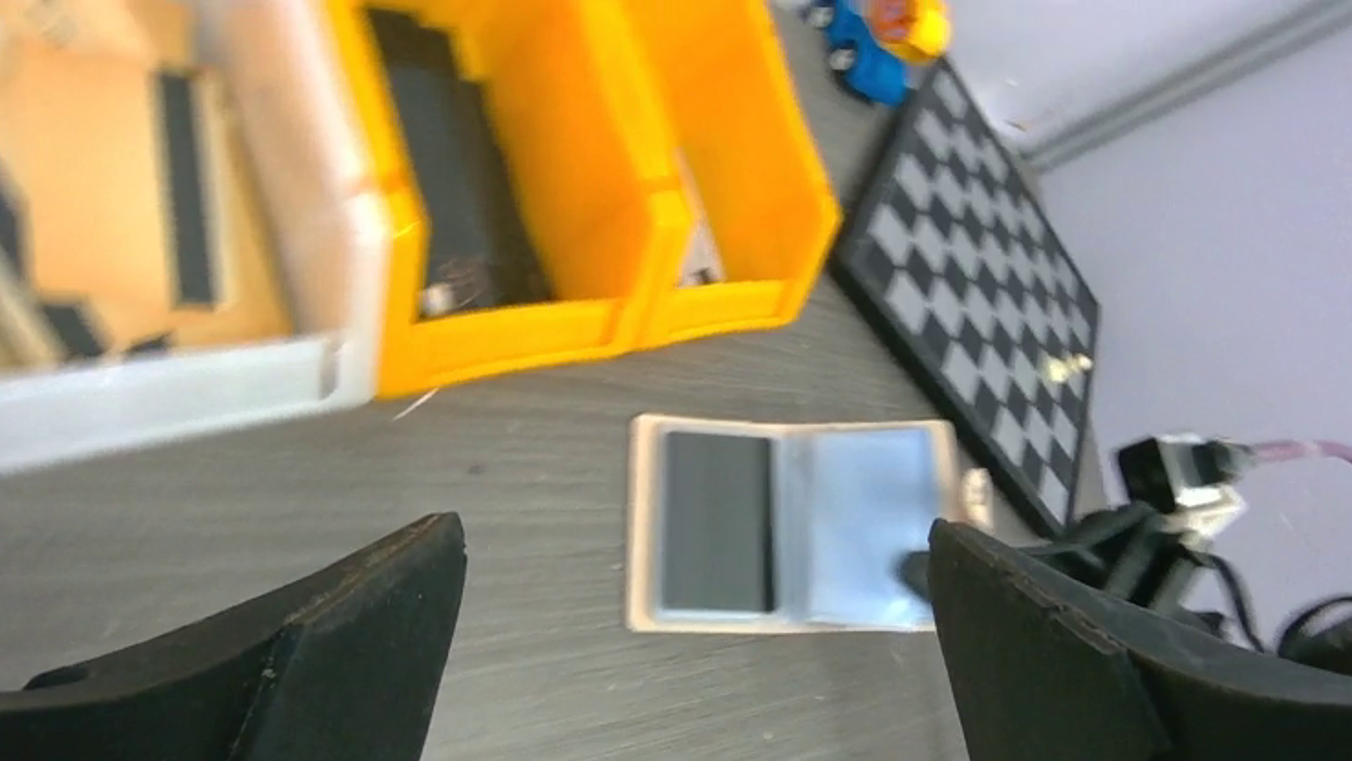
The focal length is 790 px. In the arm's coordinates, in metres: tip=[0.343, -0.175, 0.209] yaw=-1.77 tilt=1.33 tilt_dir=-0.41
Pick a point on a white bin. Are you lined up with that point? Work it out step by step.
White bin: at (21, 421)
Spot straight below the gripper: (352, 640)
Gap right in the picture ≈ -0.105 m
Gap up in the picture ≈ 0.042 m
Picture right, in the arm's axes = (cos(yaw), sin(yaw)) = (cos(-1.77), sin(-1.77)) = (-0.198, -0.980)
Picture up, in the arm's axes = (-sin(yaw), cos(yaw)) = (0.980, -0.198)
Move = gap right × picture right + gap up × picture up = -0.105 × (-0.198, -0.980) + 0.042 × (0.980, -0.198) = (0.062, 0.095) m
New position = tip + move = (0.343, -0.175) + (0.062, 0.095) = (0.405, -0.080) m
Length of the move = √(0.062² + 0.095²) = 0.113 m
Lined up (within 0.02 m)? 0.113 ≥ 0.02, so no
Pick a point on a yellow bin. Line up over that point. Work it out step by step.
Yellow bin: at (549, 53)
Spot straight below the gripper: (352, 640)
Gap right in the picture ≈ 0.022 m
Gap up in the picture ≈ 0.242 m
Picture right, in the arm's axes = (cos(yaw), sin(yaw)) = (cos(-1.77), sin(-1.77)) = (-0.198, -0.980)
Picture up, in the arm's axes = (-sin(yaw), cos(yaw)) = (0.980, -0.198)
Move = gap right × picture right + gap up × picture up = 0.022 × (-0.198, -0.980) + 0.242 × (0.980, -0.198) = (0.233, -0.069) m
New position = tip + move = (0.343, -0.175) + (0.233, -0.069) = (0.576, -0.244) m
Length of the move = √(0.233² + (-0.069)²) = 0.243 m
Lined up before the move (within 0.02 m)? 0.243 ≥ 0.02, so no
